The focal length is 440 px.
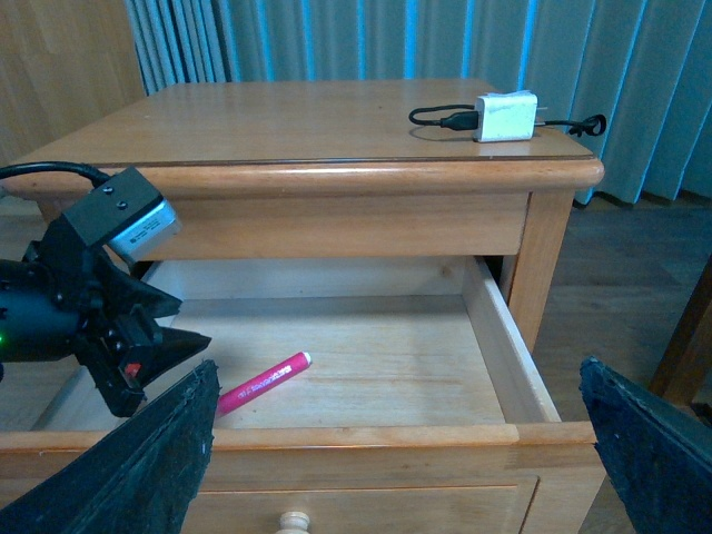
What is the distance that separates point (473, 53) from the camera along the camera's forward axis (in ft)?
4.182

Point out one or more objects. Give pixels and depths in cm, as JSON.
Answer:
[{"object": "marker", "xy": [261, 384], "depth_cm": 40.8}, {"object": "white charger", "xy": [503, 115], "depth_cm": 37.9}]

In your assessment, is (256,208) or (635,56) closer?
(256,208)

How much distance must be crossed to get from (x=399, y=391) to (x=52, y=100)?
1.472 m

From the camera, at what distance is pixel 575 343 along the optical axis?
987mm

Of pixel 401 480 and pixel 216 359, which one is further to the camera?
pixel 216 359

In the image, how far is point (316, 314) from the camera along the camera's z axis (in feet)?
1.651

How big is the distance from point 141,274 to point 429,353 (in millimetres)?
304

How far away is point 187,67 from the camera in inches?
46.46

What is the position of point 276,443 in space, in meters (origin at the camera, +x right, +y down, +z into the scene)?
(-0.044, 0.094, 0.243)

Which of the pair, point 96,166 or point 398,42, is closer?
point 96,166

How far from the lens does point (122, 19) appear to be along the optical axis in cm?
117.7

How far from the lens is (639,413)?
0.081m

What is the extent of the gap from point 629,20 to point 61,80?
1666 mm

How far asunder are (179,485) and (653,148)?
1805mm

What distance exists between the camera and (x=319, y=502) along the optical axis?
26.7 cm

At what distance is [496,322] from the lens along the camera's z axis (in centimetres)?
40.3

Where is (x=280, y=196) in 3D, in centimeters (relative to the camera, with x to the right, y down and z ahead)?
(-6.2, -6.2, 36.2)
